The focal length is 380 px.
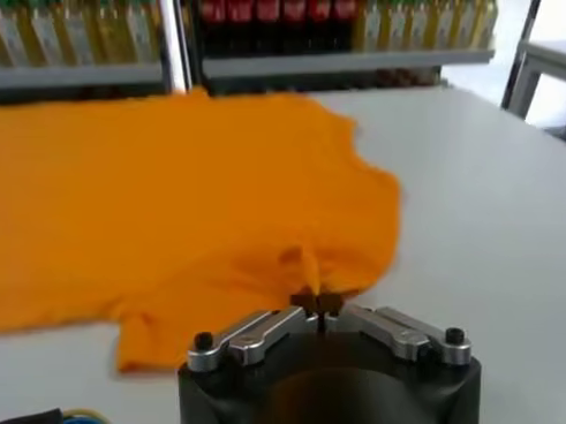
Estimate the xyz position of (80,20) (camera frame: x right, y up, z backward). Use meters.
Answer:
(-0.490, 0.465, -0.959)

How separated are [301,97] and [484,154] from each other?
272mm

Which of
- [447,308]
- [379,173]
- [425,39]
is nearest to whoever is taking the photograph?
[447,308]

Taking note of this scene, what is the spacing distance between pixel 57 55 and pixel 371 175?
95.6cm

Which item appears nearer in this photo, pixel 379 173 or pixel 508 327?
pixel 508 327

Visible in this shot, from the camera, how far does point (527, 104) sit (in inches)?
41.34

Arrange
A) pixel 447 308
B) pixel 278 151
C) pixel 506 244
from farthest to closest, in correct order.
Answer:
pixel 278 151 > pixel 506 244 > pixel 447 308

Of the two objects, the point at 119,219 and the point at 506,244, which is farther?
the point at 119,219

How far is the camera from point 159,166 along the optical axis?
413 millimetres

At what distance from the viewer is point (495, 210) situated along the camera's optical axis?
1.116ft

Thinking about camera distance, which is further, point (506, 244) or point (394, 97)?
point (394, 97)

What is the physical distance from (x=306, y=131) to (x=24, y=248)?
0.31 metres

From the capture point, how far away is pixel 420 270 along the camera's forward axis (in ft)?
0.92

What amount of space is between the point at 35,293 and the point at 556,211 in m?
0.43

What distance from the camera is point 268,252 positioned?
0.28 metres

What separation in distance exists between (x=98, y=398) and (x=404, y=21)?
1.16 m

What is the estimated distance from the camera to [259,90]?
1.27m

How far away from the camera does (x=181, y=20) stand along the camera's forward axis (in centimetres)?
89.1

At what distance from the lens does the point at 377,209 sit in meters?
0.34

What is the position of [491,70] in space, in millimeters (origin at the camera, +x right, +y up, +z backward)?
(975, 658, -1720)

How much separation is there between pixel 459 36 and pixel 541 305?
1.11 m

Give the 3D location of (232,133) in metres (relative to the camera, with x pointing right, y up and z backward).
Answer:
(-0.062, 0.097, -0.479)

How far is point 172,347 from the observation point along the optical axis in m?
0.23
